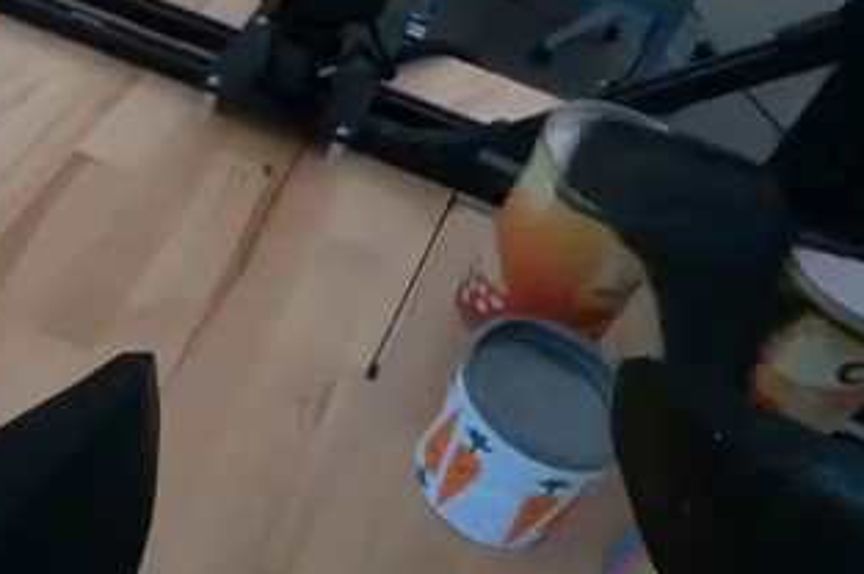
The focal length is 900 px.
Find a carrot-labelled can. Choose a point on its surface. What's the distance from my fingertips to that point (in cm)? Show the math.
Where the fingertips would meet: at (403, 407), depth ≈ 11.0 cm
Carrot-labelled can: at (512, 431), depth ≈ 29.8 cm
Ahead = object depth - fingertip depth = 29.8 - 11.0 = 18.8 cm
Right of the fingertips ≈ 5.4 cm
Down from the fingertips ≈ 4.1 cm
Distance = √(ahead² + right² + down²) = √(18.8² + 5.4² + 4.1²) = 20.0 cm
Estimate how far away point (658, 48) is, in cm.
244.2
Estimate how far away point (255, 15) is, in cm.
75.6
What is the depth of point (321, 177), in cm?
69.1
